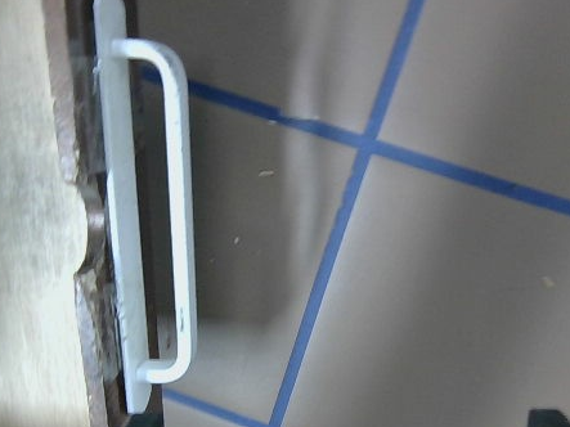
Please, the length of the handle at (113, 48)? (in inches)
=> Around 6.5 inches
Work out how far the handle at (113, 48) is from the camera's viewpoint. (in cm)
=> Around 26.0 centimeters
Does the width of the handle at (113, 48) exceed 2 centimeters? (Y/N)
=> Y
